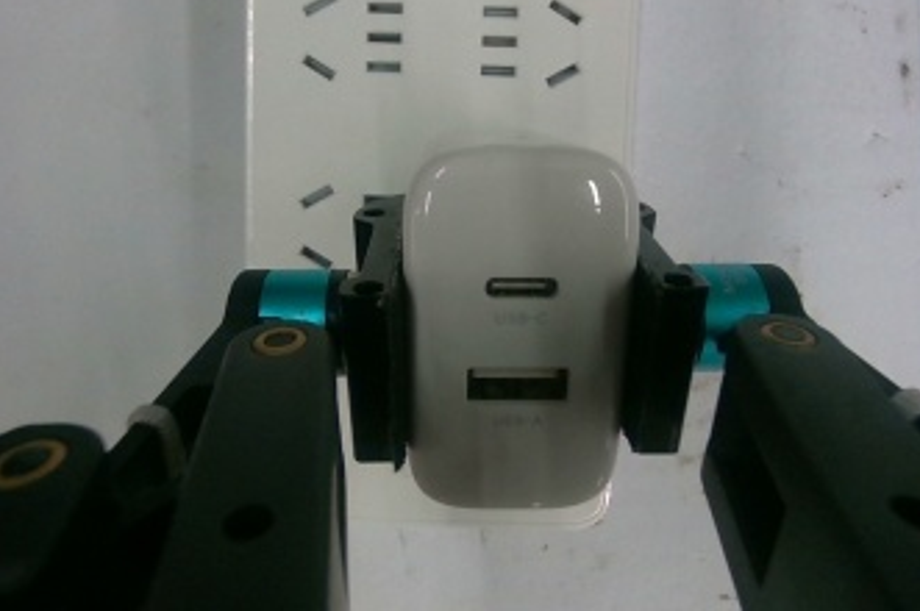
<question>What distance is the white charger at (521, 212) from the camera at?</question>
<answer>It's 8.9 centimetres away.</answer>
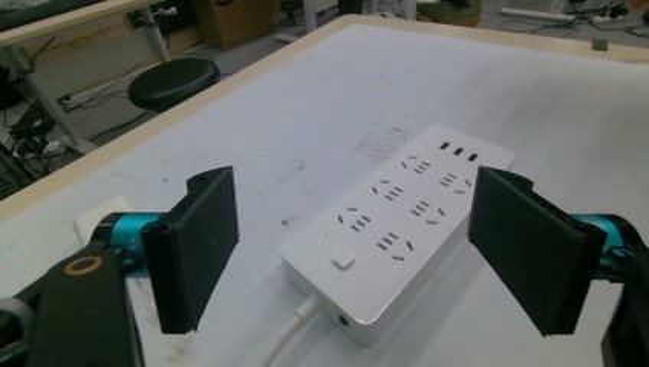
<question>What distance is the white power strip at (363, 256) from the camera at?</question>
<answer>It's 23.2 centimetres away.</answer>
